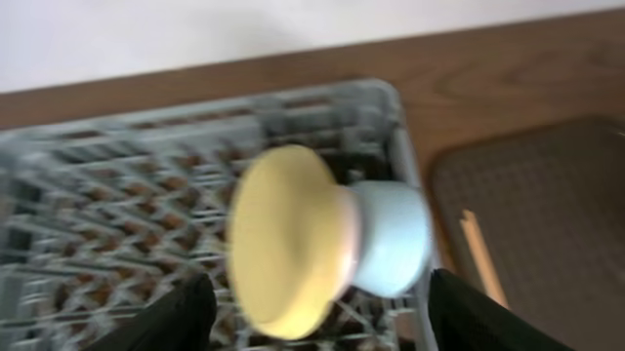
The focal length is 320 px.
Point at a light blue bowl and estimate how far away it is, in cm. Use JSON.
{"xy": [395, 239], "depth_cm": 27.5}
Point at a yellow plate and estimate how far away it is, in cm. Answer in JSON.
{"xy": [287, 220], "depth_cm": 27.1}
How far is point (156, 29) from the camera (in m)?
0.446
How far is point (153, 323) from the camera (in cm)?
7.0
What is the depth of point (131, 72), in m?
0.515
